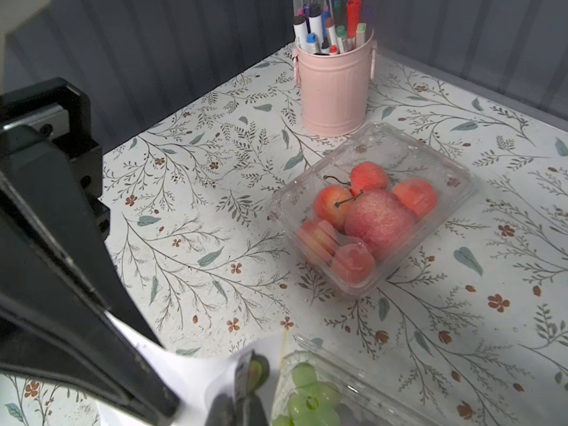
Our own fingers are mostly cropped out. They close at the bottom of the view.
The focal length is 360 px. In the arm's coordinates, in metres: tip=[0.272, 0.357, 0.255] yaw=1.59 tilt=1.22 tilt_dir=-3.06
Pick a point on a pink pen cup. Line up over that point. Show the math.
Pink pen cup: pixel (333, 79)
Where the gripper would land: (243, 416)
Gap right in the picture ~ 0.089 m
Gap up in the picture ~ 0.387 m
Picture right, in the arm's axes = (cos(yaw), sin(yaw)) = (cos(1.59), sin(1.59)) = (-0.019, 1.000)
Picture up, in the arm's axes = (-sin(yaw), cos(yaw)) = (-1.000, -0.019)
Move = gap right * picture right + gap up * picture up = 0.089 * (-0.019, 1.000) + 0.387 * (-1.000, -0.019) = (-0.389, 0.082) m
Goal = tip + move = (0.272, 0.357) + (-0.389, 0.082) = (-0.117, 0.439) m
Distance to move = sqrt((-0.389)**2 + 0.082**2) = 0.398 m
Lined up to begin with (within 0.02 m)? 0.398 >= 0.02, so no
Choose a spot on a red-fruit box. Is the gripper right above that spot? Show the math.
Red-fruit box: pixel (362, 207)
Where the gripper would land: (243, 416)
Gap right in the picture ~ 0.087 m
Gap up in the picture ~ 0.215 m
Picture right, in the arm's axes = (cos(yaw), sin(yaw)) = (cos(1.59), sin(1.59)) = (-0.019, 1.000)
Picture up, in the arm's axes = (-sin(yaw), cos(yaw)) = (-1.000, -0.019)
Move = gap right * picture right + gap up * picture up = 0.087 * (-0.019, 1.000) + 0.215 * (-1.000, -0.019) = (-0.217, 0.083) m
Goal = tip + move = (0.272, 0.357) + (-0.217, 0.083) = (0.055, 0.440) m
Distance to move = sqrt((-0.217)**2 + 0.083**2) = 0.232 m
Lined up (within 0.02 m)? 0.232 >= 0.02, so no
